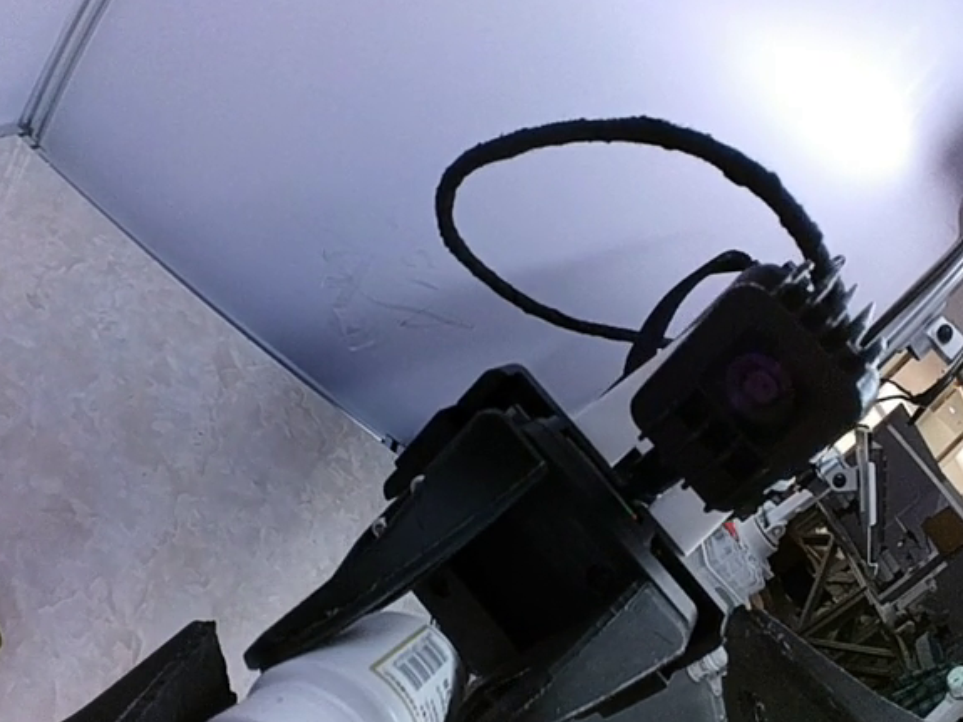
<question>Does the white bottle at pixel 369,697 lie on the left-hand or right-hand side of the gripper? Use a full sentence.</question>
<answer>Relative to the end effector, the white bottle at pixel 369,697 falls on the left.</answer>
